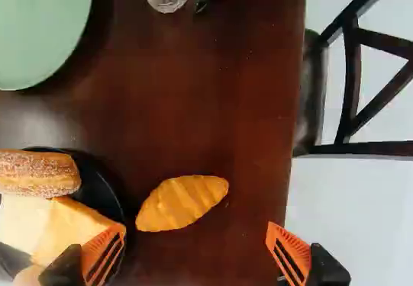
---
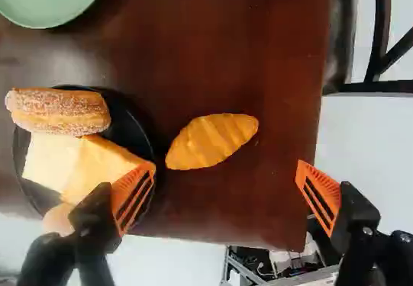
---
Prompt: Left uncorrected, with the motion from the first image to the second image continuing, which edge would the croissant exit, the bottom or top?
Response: top

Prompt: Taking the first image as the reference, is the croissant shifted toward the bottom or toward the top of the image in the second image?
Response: toward the top

